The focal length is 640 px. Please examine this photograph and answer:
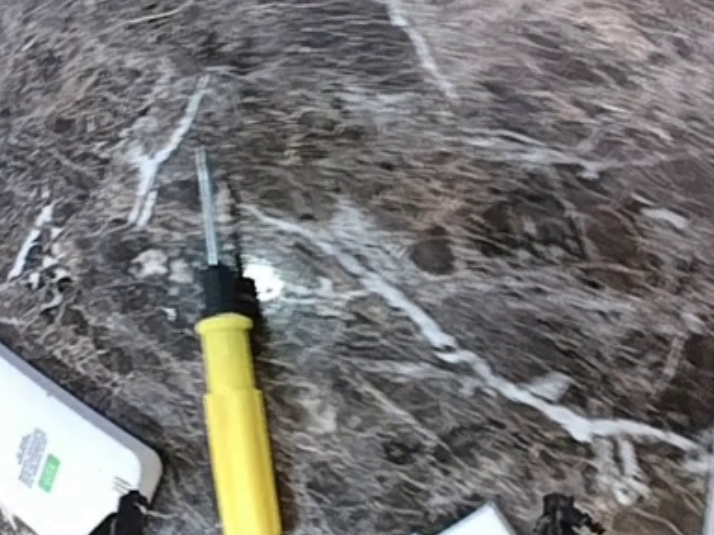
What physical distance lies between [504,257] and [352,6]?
12.0 cm

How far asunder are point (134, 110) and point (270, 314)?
115mm

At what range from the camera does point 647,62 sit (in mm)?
208

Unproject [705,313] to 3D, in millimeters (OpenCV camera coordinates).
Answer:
(113, 16, 186)

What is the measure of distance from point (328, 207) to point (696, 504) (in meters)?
0.163

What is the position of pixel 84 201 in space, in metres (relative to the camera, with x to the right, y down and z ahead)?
(-0.119, -0.028, 0.259)

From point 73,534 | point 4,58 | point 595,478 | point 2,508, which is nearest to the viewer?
point 595,478

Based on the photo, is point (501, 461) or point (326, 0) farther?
point (326, 0)

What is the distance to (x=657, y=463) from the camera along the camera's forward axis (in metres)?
0.181

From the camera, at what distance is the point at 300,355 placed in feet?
0.719

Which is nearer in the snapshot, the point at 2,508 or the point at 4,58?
the point at 2,508

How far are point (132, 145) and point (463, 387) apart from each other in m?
0.169

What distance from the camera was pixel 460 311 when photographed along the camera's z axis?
20.8 cm

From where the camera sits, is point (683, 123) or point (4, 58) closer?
point (683, 123)

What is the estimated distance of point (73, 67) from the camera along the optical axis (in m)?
0.280

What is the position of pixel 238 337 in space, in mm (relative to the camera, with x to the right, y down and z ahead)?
(-40, 24, 212)

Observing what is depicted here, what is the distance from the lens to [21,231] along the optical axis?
0.267 m

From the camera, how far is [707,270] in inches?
7.42

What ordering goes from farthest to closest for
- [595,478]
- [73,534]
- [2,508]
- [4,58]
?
[4,58] > [2,508] > [73,534] > [595,478]

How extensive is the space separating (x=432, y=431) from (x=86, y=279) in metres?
0.153

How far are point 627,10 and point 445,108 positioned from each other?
0.269ft

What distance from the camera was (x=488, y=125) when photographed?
0.717 feet

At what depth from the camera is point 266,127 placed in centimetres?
24.2
